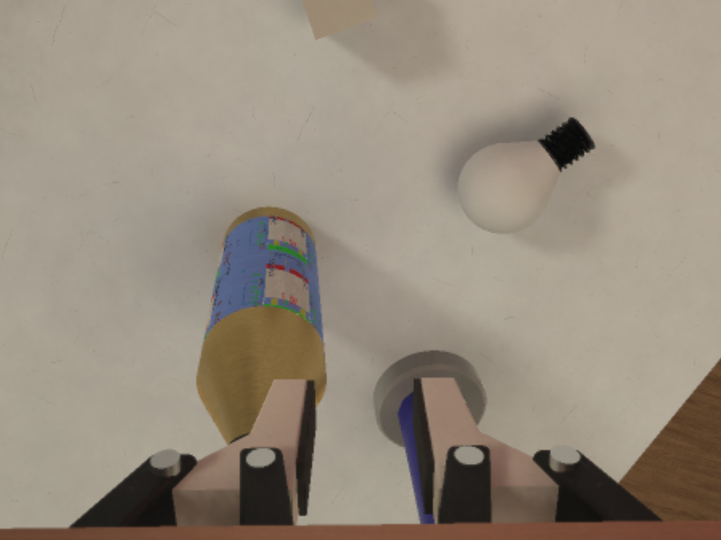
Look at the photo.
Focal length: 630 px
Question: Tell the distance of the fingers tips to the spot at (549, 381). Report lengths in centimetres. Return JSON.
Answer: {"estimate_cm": 44}

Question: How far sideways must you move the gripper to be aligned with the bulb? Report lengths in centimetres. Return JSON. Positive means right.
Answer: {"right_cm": 9}

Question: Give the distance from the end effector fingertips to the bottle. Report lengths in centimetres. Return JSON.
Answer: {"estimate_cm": 19}

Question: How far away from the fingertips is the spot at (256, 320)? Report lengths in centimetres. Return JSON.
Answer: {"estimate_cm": 19}

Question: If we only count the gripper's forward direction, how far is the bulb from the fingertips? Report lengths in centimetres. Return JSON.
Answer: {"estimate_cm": 26}

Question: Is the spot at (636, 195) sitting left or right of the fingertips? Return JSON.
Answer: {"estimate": "right"}

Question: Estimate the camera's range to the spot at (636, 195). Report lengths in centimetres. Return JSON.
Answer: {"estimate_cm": 45}

